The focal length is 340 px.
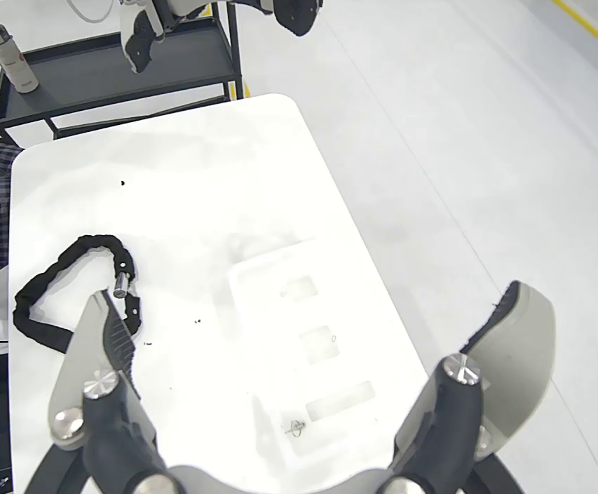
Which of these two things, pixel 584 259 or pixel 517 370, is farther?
pixel 584 259

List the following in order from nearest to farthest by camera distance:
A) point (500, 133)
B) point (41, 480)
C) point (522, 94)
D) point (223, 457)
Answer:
point (41, 480) → point (223, 457) → point (500, 133) → point (522, 94)

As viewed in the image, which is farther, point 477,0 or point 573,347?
point 477,0

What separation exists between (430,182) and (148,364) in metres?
1.27

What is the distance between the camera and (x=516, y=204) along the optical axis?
137.2 centimetres

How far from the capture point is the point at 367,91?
5.369ft

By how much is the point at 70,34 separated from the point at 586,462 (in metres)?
2.89

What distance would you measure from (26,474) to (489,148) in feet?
5.94

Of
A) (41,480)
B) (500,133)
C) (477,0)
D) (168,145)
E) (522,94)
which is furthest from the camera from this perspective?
(477,0)

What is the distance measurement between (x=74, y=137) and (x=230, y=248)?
422 mm

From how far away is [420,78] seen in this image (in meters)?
1.71

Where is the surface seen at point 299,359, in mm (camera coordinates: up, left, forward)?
(-160, 2, 471)

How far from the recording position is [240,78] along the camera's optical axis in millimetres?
1105

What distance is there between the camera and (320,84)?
5.385 feet

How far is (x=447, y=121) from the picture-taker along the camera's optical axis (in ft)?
5.17

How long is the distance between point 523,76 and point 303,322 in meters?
2.02

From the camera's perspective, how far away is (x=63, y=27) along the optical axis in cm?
179.4

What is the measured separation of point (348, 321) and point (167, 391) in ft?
0.93

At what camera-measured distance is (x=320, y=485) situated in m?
0.42

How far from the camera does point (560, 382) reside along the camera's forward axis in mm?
1049

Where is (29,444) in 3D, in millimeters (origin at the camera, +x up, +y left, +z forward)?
(-271, 374, 421)

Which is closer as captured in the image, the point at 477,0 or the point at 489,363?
the point at 489,363

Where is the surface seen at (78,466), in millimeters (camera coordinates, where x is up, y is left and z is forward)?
(-54, 55, 76)
